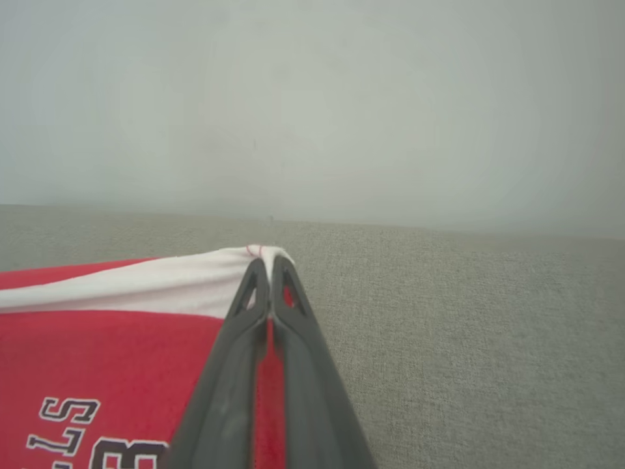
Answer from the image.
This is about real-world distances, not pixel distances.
Question: need distance the point at (351, 277) to the point at (411, 220)
Answer: approximately 0.238 m

Question: For this image, determine the depth of the point at (348, 114).
Answer: approximately 0.406 m

Question: How much distance separates the camera from the point at (194, 156)?
Answer: approximately 0.475 m

Question: is the point at (532, 171) nearer to camera compared to the point at (618, 25)
Return a boolean.
Answer: false

Question: So how far is the point at (532, 171) from the point at (618, 25)?
Answer: approximately 0.150 m

Question: How far does the point at (53, 133) lie from the point of view of this shot?
Answer: approximately 0.498 m

Question: So how far away from us is the point at (351, 277) in this picture?
Answer: approximately 0.259 m

